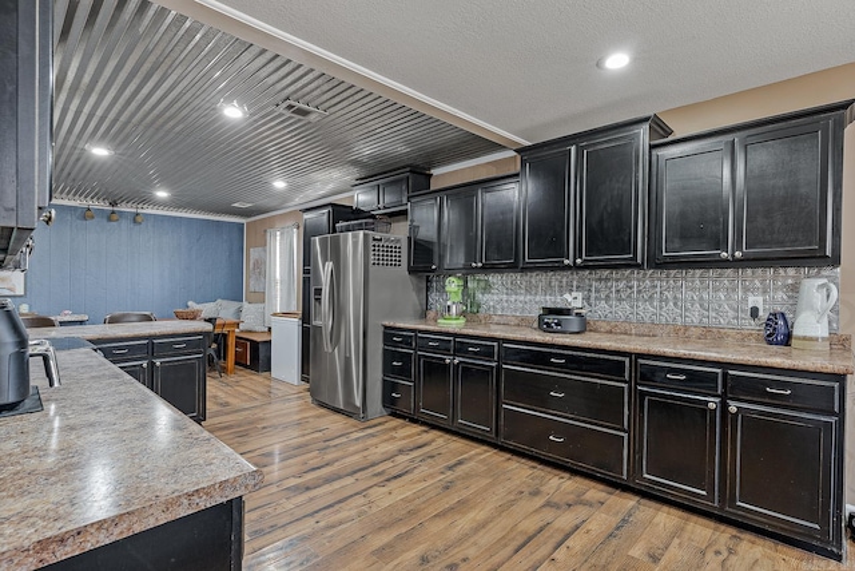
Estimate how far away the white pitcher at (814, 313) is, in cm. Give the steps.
Edges: (820, 277), (809, 349)
Real size ≈ 39.5 cm
Size in the image = √((820 − 809)² + (349 − 277)²) = 73 px
Focal length ≈ 440 px
Depth = focal length × real size / size in the image = 440 × 39.5 / 73 = 238.1 cm
